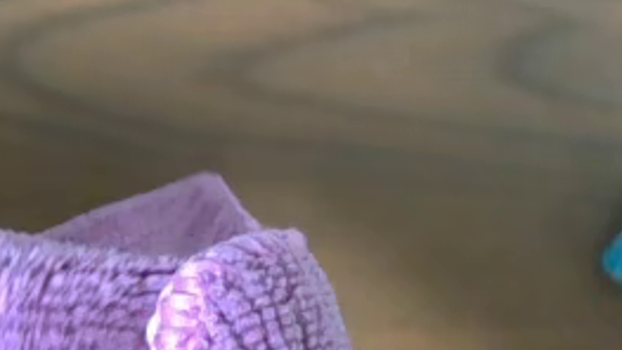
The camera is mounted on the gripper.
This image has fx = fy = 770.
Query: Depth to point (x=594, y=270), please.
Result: Depth: 34.2 centimetres.
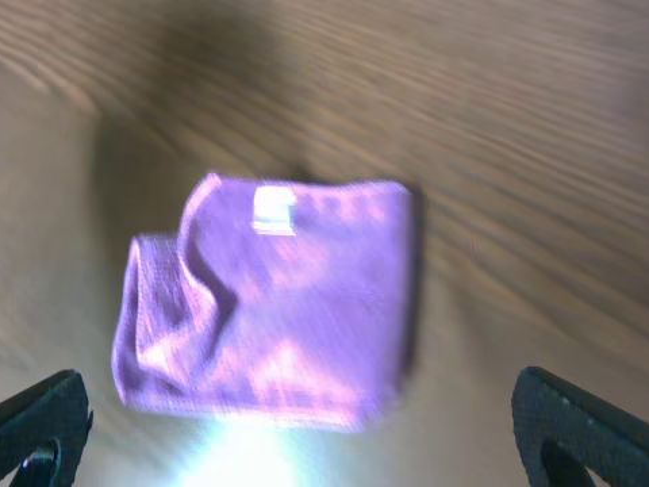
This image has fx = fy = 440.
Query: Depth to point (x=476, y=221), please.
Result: Depth: 25.9 centimetres.
